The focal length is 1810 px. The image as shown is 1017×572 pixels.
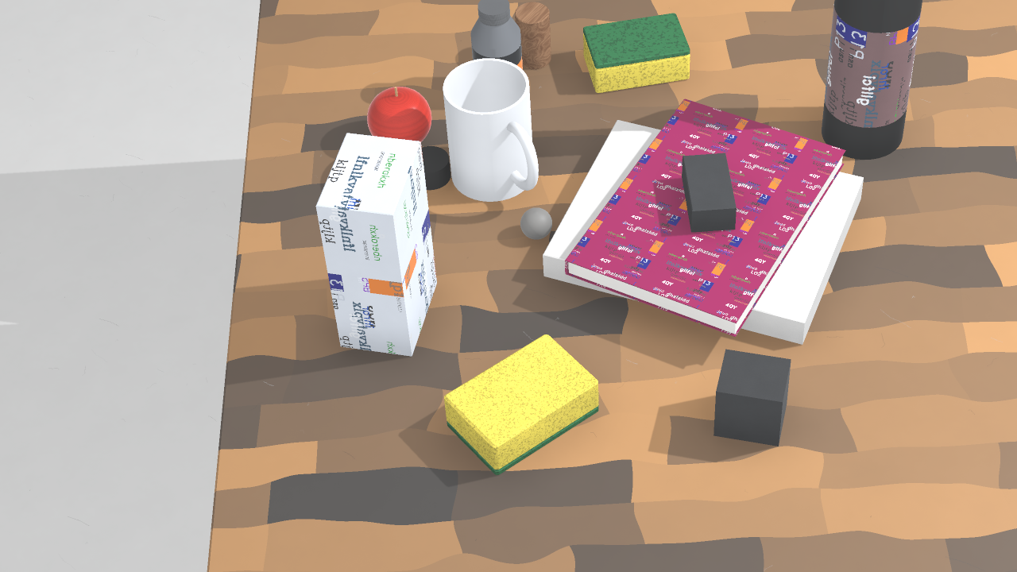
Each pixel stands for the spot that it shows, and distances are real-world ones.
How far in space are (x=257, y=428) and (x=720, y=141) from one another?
1.619 feet

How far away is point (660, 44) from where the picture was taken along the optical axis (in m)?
1.76

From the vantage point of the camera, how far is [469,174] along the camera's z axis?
1.66 metres

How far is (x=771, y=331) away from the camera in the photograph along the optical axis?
154.0cm

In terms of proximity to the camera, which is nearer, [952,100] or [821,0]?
[952,100]

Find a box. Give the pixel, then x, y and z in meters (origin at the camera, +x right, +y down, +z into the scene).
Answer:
(378, 243), at (-0.104, -0.034, 1.454)

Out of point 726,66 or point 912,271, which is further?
point 726,66

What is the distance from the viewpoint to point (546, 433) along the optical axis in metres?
1.47

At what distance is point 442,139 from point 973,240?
50.4 cm

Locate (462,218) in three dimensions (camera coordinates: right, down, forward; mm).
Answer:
(-42, -62, 1663)

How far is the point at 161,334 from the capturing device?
8.570ft

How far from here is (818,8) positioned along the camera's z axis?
184.8 centimetres

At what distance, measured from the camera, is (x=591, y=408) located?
4.883ft

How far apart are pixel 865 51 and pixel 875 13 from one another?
0.04m

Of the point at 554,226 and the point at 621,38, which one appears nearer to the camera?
the point at 554,226

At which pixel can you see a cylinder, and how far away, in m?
[534, 34], 1.770 m

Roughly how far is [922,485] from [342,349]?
1.635 feet

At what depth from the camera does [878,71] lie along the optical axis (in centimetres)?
161.3

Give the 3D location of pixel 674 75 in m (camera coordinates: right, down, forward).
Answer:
(0.163, -0.206, 1.772)
